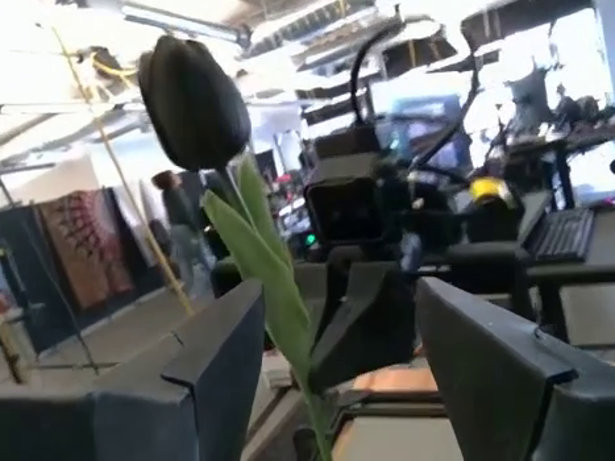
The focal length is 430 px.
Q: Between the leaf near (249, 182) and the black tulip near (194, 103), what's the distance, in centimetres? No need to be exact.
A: 3
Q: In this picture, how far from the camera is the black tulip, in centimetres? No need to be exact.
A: 14
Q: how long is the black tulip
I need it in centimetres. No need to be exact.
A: 5
